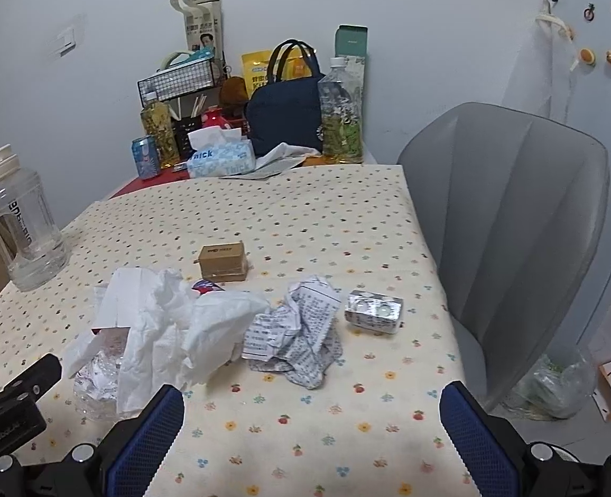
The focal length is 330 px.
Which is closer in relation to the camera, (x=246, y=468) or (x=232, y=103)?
(x=246, y=468)

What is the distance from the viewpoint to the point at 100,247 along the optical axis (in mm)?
455

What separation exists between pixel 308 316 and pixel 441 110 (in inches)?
40.29

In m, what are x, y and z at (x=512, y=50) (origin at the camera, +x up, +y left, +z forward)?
(0.724, -0.704, 0.802)

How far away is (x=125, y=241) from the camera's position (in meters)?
0.46

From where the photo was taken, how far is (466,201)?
60.7 cm

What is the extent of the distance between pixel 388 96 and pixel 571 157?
0.69 m

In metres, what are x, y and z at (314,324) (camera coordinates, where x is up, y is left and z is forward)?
(-0.049, -0.006, 0.206)

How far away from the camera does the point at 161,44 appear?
2.878ft

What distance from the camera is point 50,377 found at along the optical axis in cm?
14.2

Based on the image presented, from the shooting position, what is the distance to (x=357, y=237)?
391 millimetres

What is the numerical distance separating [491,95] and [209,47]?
930 mm

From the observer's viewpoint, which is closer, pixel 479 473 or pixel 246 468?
pixel 479 473

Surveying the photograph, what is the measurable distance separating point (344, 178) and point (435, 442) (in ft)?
1.56

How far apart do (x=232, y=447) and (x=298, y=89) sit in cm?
69.9

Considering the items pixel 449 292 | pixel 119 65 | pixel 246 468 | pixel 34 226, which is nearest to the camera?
pixel 246 468

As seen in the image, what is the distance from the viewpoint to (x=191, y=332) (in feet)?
0.57

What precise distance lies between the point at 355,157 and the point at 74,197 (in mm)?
1233

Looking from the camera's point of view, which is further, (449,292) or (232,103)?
(232,103)

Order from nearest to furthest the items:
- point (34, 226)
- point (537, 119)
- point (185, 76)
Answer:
point (34, 226)
point (537, 119)
point (185, 76)

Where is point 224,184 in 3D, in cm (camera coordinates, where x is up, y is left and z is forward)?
(12.6, 15.7, 61.3)

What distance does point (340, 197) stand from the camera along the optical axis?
507 mm

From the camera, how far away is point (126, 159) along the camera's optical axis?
1.09 m
